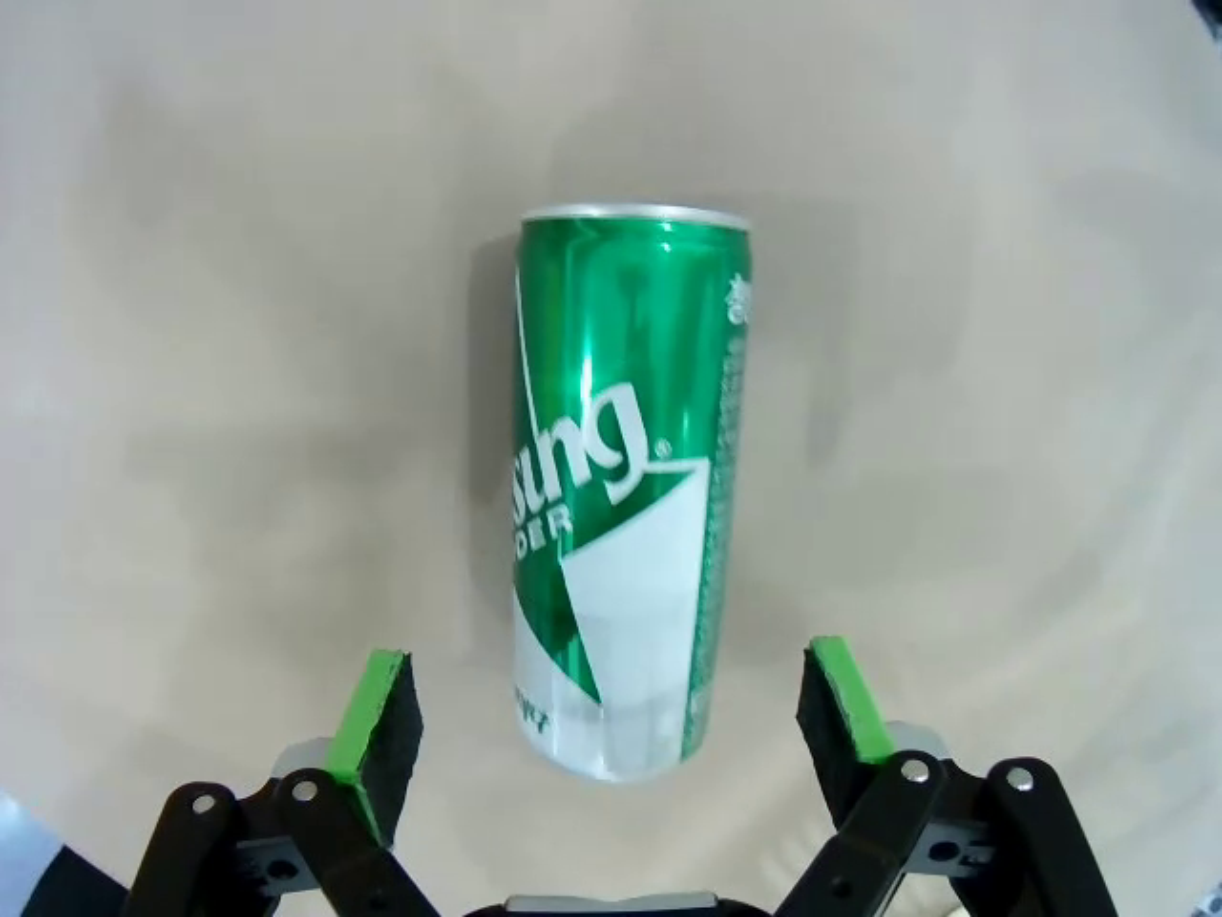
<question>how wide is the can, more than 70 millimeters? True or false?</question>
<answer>False.</answer>
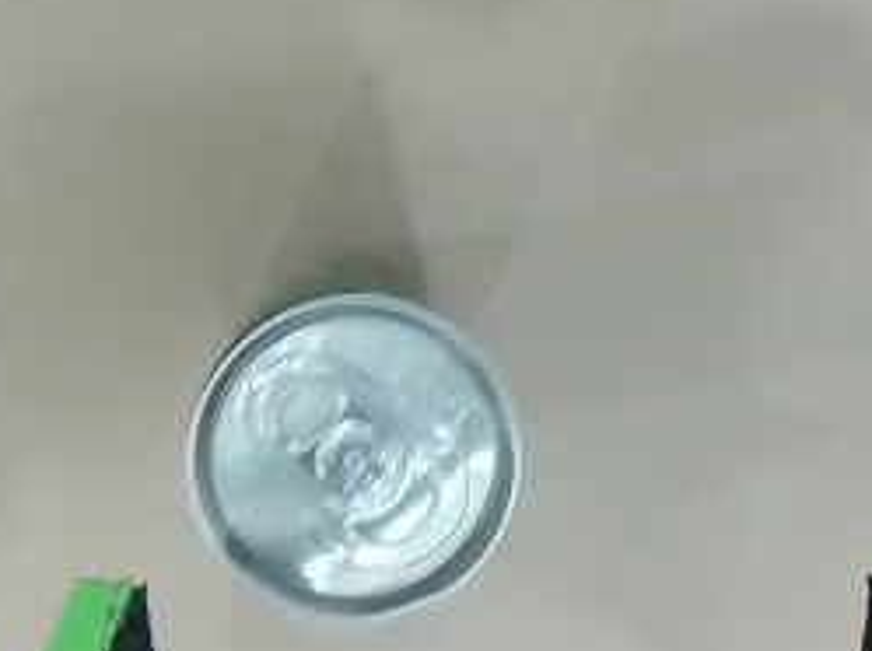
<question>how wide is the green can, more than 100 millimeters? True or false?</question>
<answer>False.</answer>
